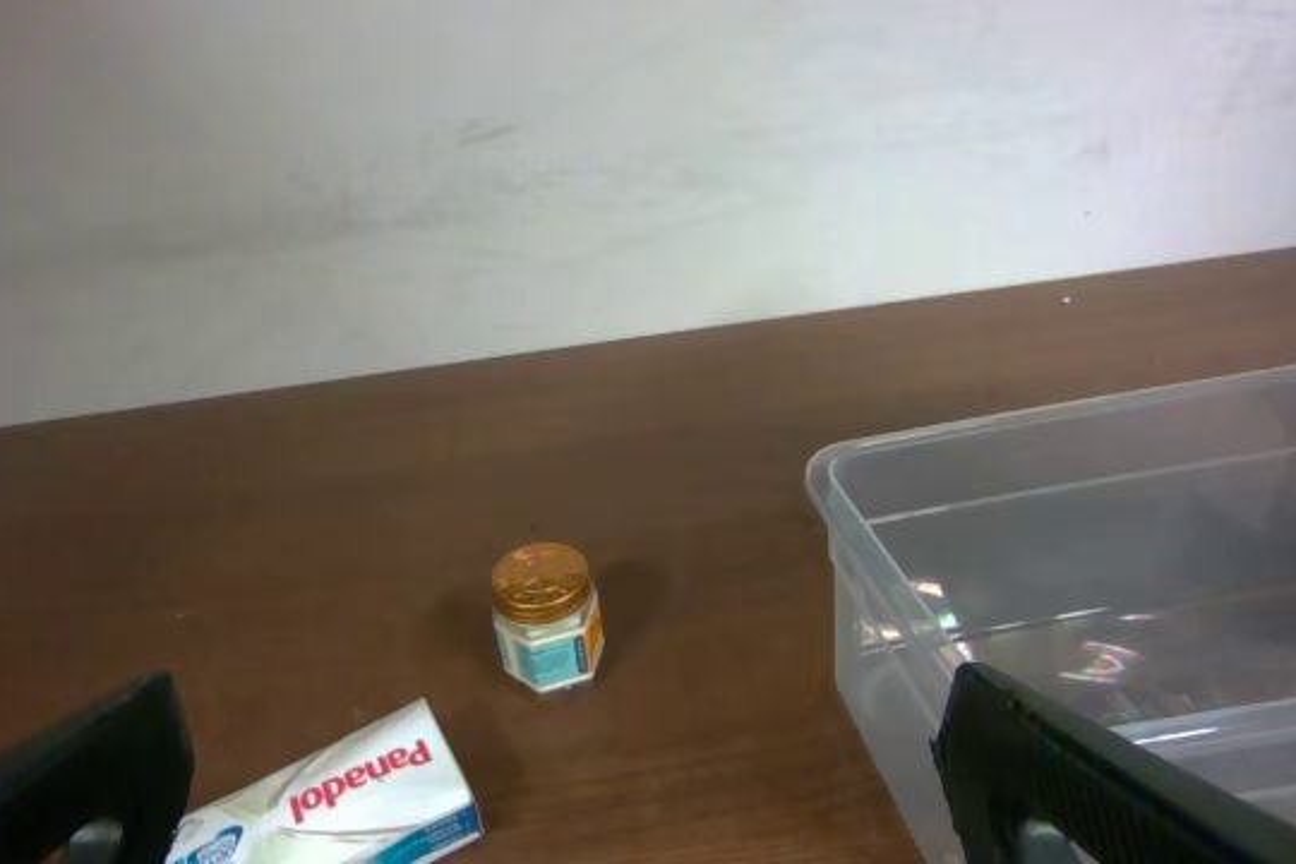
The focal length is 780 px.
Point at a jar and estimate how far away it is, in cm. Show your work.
Position in the image: (550, 637)
Opposite edges: (534, 543), (558, 690)
Apparent size = sqrt((558 - 534)^2 + (690 - 543)^2) = 149 px
True size ≈ 6.1 cm
Depth = focal length * true size / apparent size = 780 * 6.1 / 149 = 31.9 cm
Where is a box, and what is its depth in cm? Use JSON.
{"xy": [368, 802], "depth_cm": 25.9}
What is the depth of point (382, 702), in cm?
33.2
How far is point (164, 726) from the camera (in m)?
0.091
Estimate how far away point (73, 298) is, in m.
0.612
